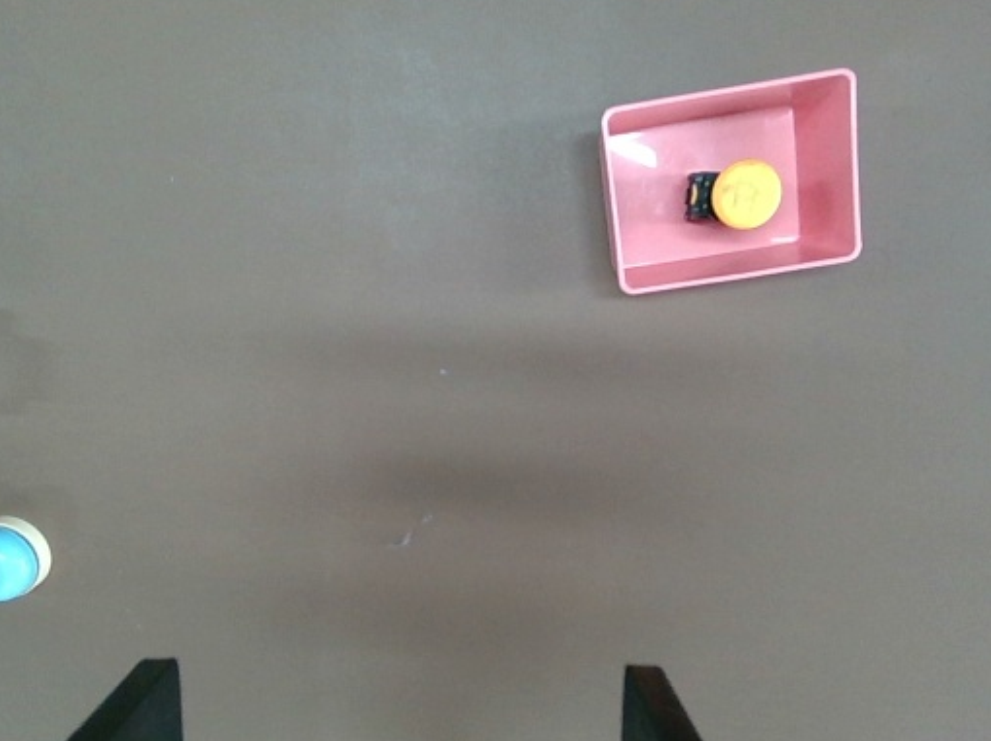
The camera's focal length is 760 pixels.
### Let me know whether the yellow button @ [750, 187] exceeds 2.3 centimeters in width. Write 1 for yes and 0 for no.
1

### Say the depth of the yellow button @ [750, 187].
Its depth is about 42.9 centimeters.

